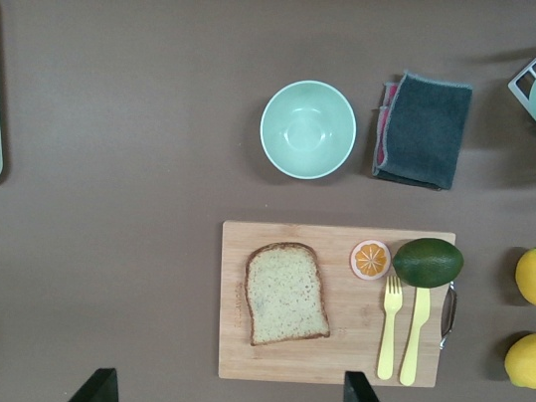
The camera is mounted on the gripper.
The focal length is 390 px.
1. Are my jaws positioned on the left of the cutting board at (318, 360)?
yes
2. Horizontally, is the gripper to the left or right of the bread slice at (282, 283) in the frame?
left
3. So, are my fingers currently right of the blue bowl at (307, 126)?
no
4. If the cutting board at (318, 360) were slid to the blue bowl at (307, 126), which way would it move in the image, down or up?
up
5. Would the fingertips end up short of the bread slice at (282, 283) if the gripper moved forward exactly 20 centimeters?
yes
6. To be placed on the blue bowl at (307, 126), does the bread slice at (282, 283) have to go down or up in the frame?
up
